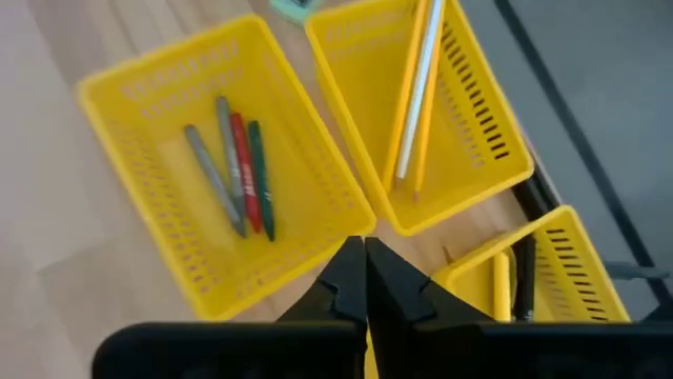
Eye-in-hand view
Teleop here, how wide is the yellow bin at [148, 98] so I can set the jaws? 11.3 centimeters
Can you tell how far the pencil at [192, 135] is from the camera? 23.8 centimeters
How long would a straight line from the pencil at [192, 135] to the yellow bin at [148, 98] be? 3.6 centimeters
